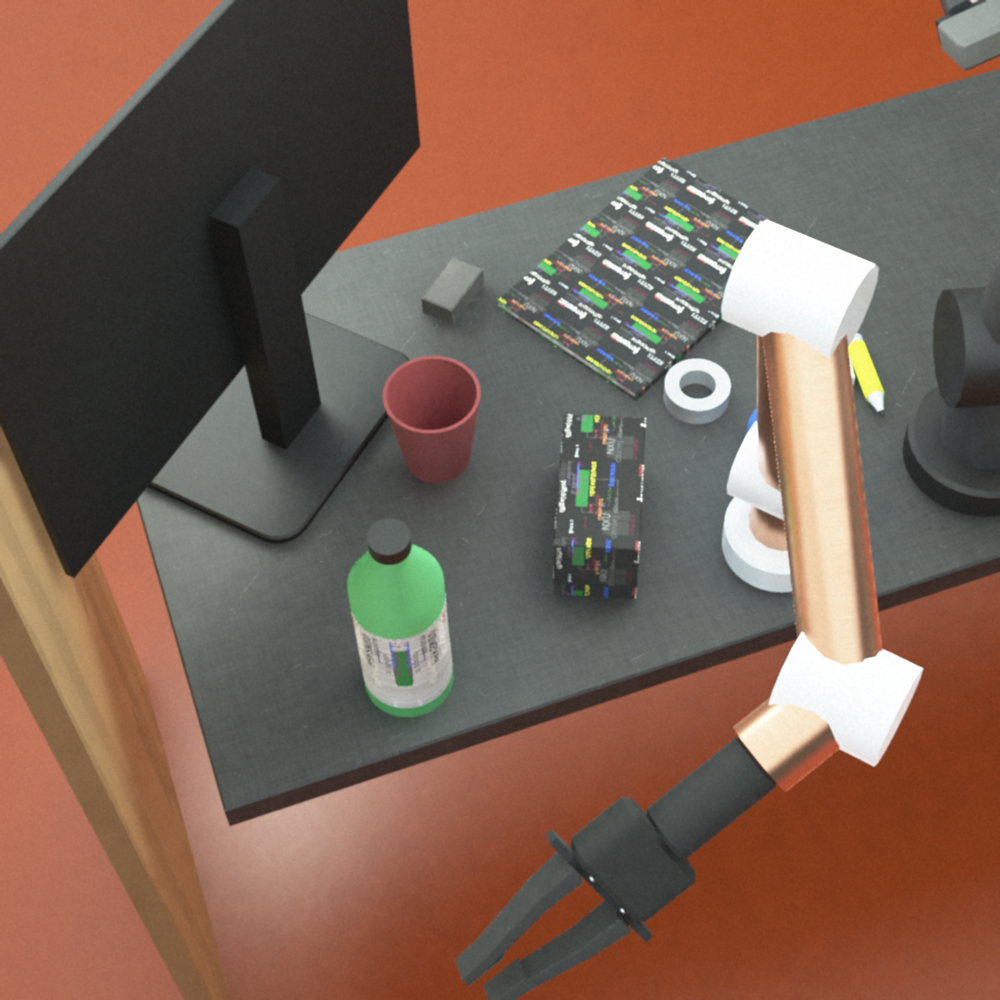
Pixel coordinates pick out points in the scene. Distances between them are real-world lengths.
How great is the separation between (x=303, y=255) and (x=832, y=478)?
21.01 inches

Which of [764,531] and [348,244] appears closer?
[764,531]

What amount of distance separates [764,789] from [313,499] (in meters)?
0.502

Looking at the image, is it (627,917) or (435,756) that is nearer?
(627,917)

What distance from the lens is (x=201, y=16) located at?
2.746 m

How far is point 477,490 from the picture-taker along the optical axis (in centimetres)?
145.6

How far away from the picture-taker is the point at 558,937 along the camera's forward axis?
1146 mm

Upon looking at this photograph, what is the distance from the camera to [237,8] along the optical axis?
1186mm

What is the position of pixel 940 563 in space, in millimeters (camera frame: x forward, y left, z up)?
(1403, -354, -51)

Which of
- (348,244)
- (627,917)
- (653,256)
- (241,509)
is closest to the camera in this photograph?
(627,917)

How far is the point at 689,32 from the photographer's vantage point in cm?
269.4

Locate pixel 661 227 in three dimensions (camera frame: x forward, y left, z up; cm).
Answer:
(160.6, -14.9, 25.1)

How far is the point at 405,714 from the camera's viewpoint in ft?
4.377

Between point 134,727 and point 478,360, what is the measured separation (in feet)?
1.584

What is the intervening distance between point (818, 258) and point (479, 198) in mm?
1485

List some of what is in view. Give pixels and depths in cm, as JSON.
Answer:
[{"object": "box", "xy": [599, 506], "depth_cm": 135.5}, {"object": "bottle", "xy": [401, 622], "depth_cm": 122.3}]

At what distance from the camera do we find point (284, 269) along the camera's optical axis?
134.0cm

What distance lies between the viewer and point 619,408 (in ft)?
4.924
